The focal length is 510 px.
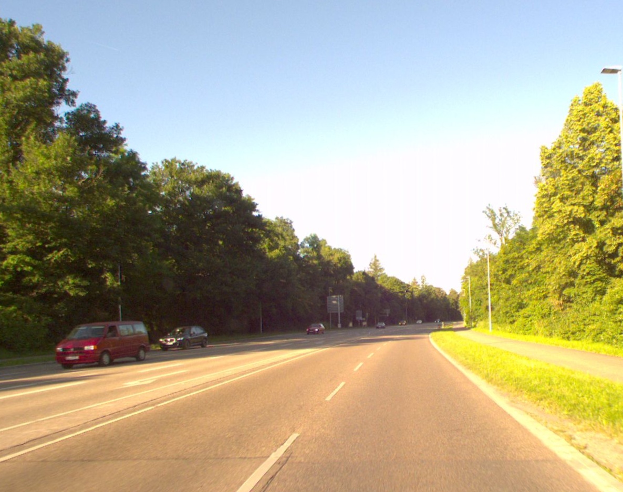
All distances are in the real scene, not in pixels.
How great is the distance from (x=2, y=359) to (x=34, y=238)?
7.91 meters

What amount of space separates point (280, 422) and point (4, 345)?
3207cm

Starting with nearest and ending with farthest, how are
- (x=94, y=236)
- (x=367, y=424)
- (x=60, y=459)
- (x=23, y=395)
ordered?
1. (x=60, y=459)
2. (x=367, y=424)
3. (x=23, y=395)
4. (x=94, y=236)

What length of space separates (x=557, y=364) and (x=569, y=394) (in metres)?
7.85

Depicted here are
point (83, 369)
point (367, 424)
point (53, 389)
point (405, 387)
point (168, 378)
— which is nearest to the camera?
point (367, 424)

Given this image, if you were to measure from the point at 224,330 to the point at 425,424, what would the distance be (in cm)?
6044

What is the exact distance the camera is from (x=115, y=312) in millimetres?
45603

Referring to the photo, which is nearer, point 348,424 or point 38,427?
point 348,424

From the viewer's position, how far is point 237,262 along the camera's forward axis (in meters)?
53.3

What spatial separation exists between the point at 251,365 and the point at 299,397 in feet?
29.9

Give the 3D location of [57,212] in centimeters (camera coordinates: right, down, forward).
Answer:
(-1534, -174, 3532)

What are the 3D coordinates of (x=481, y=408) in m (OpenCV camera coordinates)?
(2.94, 2.74, 8.14)

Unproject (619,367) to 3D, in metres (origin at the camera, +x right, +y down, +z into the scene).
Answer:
(8.90, 3.42, 13.18)

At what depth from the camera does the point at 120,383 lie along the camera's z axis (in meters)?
14.6

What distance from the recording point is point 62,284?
3673 cm

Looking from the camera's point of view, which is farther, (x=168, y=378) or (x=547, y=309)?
(x=547, y=309)

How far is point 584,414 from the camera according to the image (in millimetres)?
6904

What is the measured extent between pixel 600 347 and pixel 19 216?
32549mm

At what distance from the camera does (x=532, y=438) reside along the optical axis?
19.4ft

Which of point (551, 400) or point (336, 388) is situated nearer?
point (551, 400)

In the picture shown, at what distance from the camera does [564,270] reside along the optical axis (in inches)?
1040

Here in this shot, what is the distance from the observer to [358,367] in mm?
16246

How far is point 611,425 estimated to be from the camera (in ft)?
20.2
